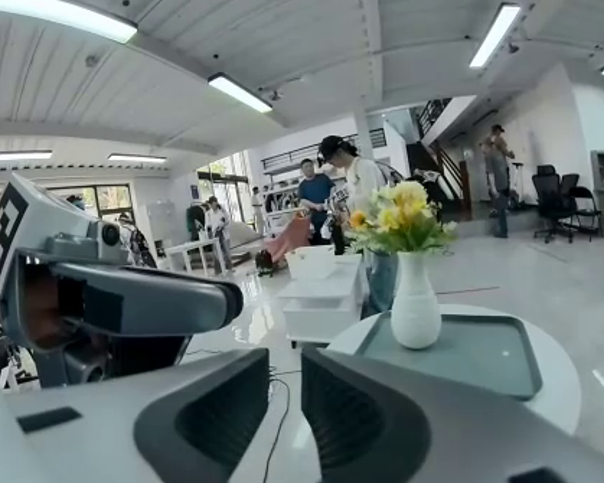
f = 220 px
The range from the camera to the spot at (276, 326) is 194cm.
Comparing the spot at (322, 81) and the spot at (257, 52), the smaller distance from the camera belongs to the spot at (257, 52).
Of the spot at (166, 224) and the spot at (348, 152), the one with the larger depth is the spot at (166, 224).
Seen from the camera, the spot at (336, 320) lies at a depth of 139cm.
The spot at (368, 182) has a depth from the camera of 141cm.
